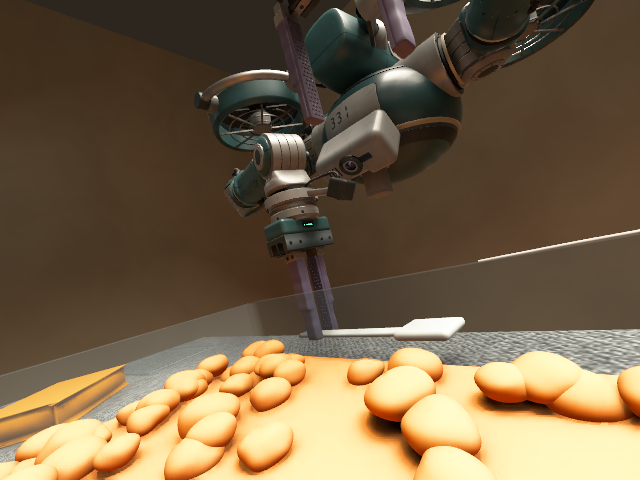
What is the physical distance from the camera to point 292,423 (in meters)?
0.160

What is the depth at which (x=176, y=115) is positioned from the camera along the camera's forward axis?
188.1cm

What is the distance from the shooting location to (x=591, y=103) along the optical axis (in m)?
1.167

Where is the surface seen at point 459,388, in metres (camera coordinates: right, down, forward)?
(0.075, 0.080, 0.153)

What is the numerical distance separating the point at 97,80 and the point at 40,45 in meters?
0.252

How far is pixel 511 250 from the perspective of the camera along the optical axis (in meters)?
1.410

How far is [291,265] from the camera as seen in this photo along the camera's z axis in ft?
1.153

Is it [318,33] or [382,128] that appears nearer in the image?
[382,128]

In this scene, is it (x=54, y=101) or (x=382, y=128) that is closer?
(x=382, y=128)

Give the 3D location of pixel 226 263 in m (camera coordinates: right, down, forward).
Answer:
(-0.614, 0.154, 1.866)

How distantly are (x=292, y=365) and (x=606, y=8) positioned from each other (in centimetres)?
176.6

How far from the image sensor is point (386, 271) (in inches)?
75.55

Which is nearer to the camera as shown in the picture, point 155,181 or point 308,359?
point 308,359

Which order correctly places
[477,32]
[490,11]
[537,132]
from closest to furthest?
[490,11] → [477,32] → [537,132]

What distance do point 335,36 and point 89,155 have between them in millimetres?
1595

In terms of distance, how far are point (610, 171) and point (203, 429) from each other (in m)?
1.633

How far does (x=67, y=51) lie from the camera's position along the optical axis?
154.1 cm

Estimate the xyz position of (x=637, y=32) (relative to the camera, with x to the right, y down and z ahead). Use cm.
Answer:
(119.0, -77.8, 106.5)

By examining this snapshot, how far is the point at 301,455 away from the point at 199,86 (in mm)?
2434

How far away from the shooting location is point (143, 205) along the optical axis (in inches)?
63.41

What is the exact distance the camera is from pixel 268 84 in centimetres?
60.1

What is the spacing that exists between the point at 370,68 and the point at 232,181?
335 millimetres

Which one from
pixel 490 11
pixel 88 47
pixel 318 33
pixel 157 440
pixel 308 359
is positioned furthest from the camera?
pixel 88 47
